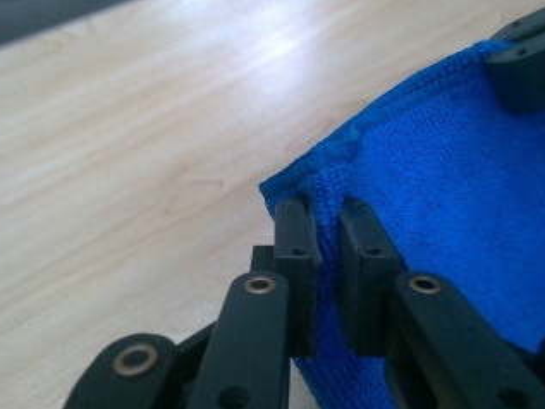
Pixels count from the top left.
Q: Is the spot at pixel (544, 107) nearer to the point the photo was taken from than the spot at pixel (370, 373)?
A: no
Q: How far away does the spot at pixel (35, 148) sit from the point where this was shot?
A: 20.8 cm
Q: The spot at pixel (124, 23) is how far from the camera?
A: 27.0 cm
